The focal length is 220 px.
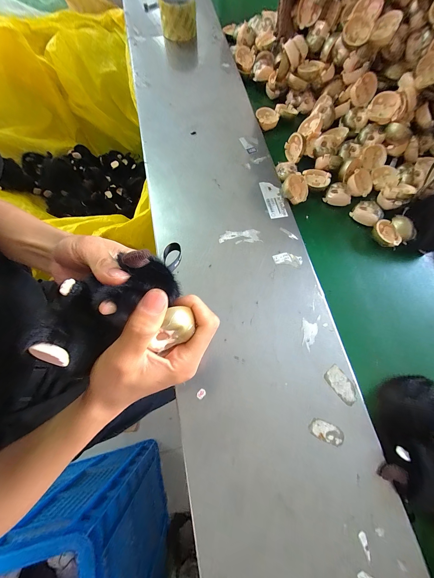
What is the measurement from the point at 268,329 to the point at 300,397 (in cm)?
9.5

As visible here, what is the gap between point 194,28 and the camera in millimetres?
513

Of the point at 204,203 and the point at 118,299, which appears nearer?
the point at 118,299

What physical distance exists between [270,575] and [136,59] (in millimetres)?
922

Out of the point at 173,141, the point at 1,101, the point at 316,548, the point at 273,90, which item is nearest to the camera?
the point at 316,548

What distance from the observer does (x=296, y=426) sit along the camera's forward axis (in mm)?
274

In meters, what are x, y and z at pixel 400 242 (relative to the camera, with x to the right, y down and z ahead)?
(0.308, -0.079, 0.365)

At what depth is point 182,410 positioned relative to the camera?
277 millimetres

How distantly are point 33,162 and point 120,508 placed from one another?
97.2cm

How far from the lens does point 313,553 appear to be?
234 millimetres

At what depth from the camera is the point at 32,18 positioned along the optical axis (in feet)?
2.268

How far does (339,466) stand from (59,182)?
0.917 metres

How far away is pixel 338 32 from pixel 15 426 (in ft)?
2.842

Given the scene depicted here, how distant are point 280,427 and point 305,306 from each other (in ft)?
0.537

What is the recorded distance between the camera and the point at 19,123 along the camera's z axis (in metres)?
0.704

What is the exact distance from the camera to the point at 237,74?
0.515 meters

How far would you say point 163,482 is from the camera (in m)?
0.813

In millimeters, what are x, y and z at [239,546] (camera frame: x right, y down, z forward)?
(24, 279, 235)

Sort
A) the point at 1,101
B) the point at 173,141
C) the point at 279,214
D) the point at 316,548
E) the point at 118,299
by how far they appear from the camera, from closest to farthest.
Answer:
1. the point at 118,299
2. the point at 316,548
3. the point at 279,214
4. the point at 173,141
5. the point at 1,101

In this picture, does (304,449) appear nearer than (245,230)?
Yes

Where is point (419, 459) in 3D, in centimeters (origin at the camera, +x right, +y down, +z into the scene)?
(23.9, 20.1, 25.7)

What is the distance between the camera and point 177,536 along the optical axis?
2.487ft

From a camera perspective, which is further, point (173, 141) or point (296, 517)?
point (173, 141)
